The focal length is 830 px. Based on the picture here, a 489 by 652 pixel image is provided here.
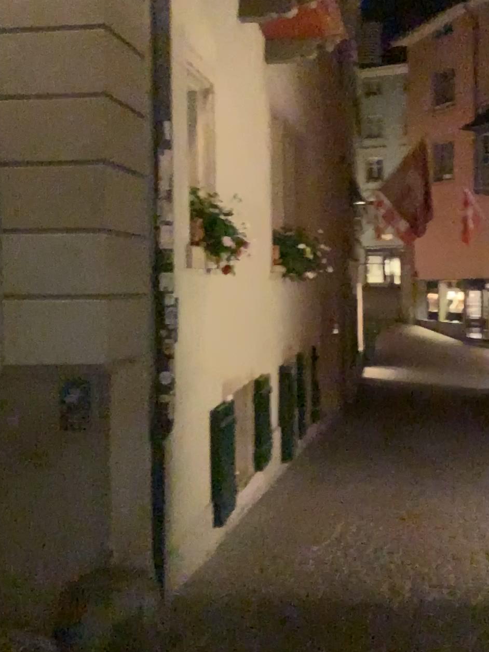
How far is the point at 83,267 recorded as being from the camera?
4.06m

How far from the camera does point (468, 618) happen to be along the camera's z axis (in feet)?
14.7

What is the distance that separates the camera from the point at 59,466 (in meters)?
3.98

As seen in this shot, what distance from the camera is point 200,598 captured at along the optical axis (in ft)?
15.8

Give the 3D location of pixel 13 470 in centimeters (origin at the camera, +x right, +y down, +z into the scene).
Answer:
(-109, 68, 400)

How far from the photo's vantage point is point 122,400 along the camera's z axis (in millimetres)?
4159

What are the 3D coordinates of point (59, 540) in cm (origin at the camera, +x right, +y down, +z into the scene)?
(-87, 101, 401)

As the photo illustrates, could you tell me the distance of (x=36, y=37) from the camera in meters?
3.89

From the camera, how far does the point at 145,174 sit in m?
4.29

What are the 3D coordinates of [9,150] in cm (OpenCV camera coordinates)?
(-112, -83, 395)

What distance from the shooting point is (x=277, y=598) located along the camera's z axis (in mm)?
4800

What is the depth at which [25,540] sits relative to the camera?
4032mm
